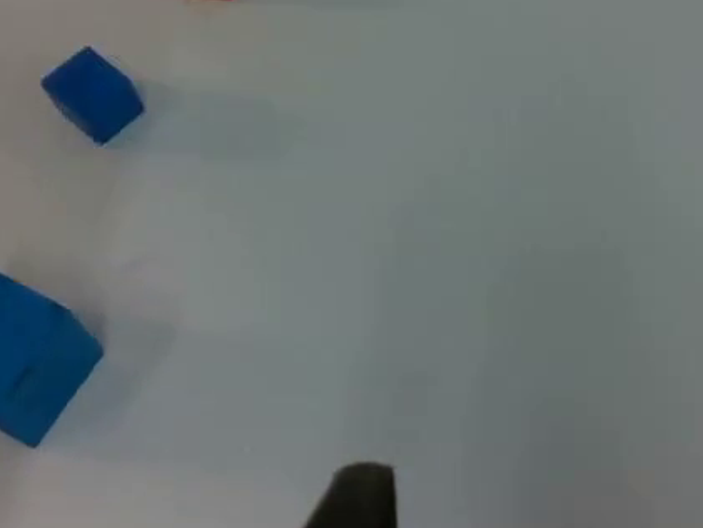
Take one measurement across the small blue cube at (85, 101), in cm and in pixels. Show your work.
Physical size: about 3.4 cm
Edge pixels: (65, 118), (121, 72)
Size in the image = sqrt((121 - 65)^2 + (118 - 72)^2) = 72 px
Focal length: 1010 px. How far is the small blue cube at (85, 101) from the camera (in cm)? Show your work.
Depth = focal length * physical size / size in the image = 1010 * 3.4 / 72 = 47.7 cm
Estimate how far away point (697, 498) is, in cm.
42.2
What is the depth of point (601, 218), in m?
0.480
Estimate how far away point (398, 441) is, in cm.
43.2
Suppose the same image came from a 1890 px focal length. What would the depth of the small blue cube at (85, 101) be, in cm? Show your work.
Depth = focal length * physical size / size in the image = 1890 * 3.4 / 72 = 89.2 cm
